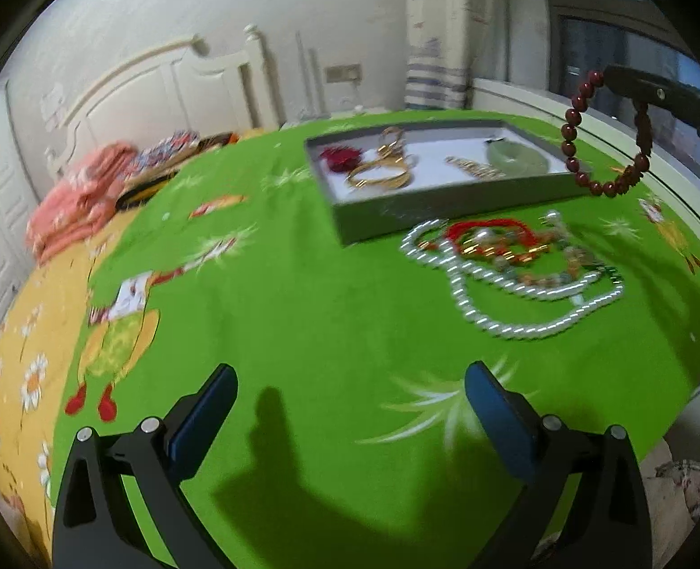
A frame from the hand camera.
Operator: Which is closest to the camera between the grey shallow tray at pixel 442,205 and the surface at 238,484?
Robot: the surface at 238,484
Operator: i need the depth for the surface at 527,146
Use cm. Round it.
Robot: about 25 centimetres
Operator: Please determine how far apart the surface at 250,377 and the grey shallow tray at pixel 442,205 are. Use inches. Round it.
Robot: about 7 inches
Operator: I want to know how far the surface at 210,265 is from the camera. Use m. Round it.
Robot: about 0.20 metres
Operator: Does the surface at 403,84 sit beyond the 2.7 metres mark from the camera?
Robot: no
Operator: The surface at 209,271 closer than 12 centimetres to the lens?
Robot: no
